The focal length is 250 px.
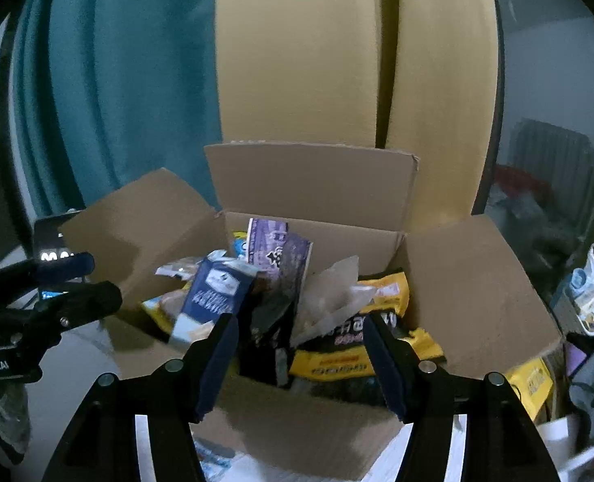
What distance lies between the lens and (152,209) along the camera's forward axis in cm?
28.7

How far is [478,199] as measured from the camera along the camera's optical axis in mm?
256

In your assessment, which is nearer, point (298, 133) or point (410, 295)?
point (410, 295)

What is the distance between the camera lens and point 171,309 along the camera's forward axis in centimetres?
22.9

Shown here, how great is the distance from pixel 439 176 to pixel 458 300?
0.142m

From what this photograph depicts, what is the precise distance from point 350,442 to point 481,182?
1.025 feet

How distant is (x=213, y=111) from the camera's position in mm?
326

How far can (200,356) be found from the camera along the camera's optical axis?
3.07 inches

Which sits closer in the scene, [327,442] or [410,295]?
[327,442]

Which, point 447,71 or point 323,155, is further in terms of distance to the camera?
point 323,155

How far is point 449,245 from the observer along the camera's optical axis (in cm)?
23.9

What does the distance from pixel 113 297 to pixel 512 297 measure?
0.914ft

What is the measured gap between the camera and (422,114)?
0.208 m

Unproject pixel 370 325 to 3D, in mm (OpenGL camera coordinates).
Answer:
(32, -36, -101)

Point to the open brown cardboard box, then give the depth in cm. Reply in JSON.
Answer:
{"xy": [303, 432], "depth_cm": 13.6}

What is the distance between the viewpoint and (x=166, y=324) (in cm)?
21.8

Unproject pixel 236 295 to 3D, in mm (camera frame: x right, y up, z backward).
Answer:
(-52, -47, -207)

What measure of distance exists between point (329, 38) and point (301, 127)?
0.108m
